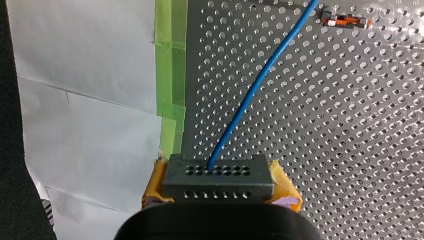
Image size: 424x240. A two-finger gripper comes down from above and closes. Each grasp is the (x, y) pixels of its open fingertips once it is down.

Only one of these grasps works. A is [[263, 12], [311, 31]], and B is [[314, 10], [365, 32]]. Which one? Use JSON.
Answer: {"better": "B", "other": "misses"}

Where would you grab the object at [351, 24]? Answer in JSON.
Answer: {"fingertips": [[336, 37], [344, 1]]}

